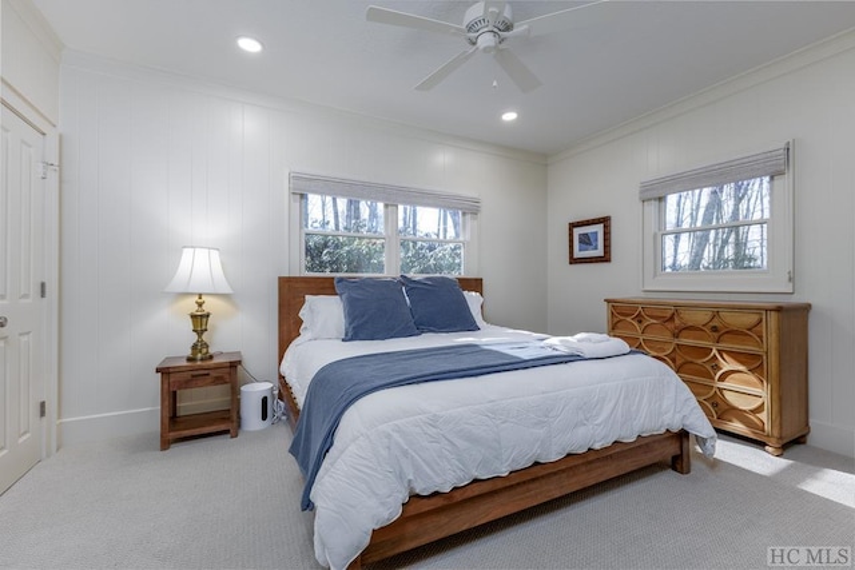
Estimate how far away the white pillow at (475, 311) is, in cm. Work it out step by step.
Edges: (465, 290), (482, 328)
Physical span ~ 39.1 cm
Apparent span = sqrt((482 - 465)**2 + (328 - 290)**2) = 42 px
Focal length ~ 380 px
Depth = focal length * physical span / apparent span = 380 * 39.1 / 42 = 353.8 cm
